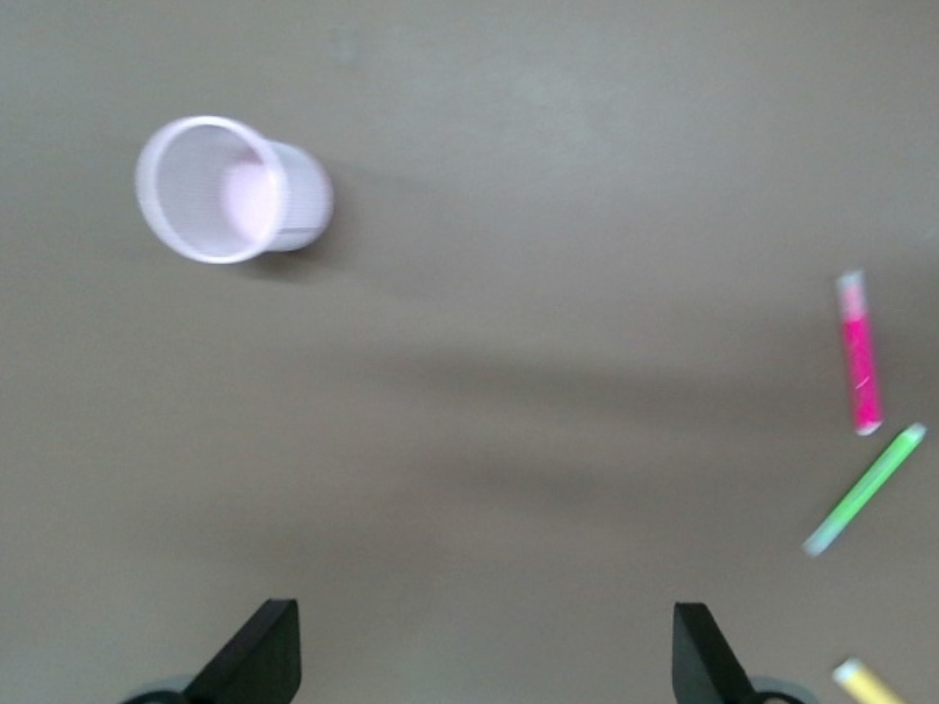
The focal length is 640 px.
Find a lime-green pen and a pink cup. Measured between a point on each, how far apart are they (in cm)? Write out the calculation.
Lime-green pen: pixel (864, 490), depth ≈ 52.3 cm
Pink cup: pixel (228, 187), depth ≈ 48.4 cm
Difference across the image ≈ 56.3 cm
Depth difference = 52.3 − 48.4 = 3.9 cm
Distance = √(difference across the image² + depth difference²) = √(56.3² + 3.9²) = 56.4 cm
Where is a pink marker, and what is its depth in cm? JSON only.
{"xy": [858, 369], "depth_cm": 50.7}
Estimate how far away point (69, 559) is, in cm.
56.8
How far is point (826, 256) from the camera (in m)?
0.49
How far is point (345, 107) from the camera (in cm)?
47.5
